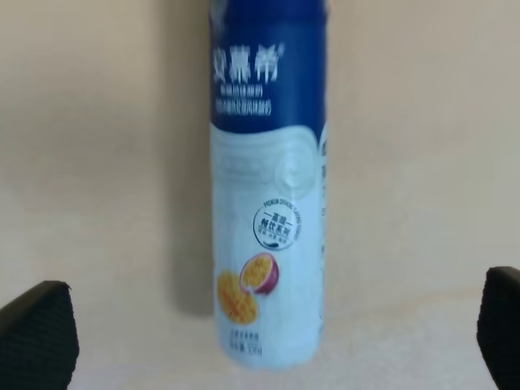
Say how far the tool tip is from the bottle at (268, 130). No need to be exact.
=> Roughly 8 cm.
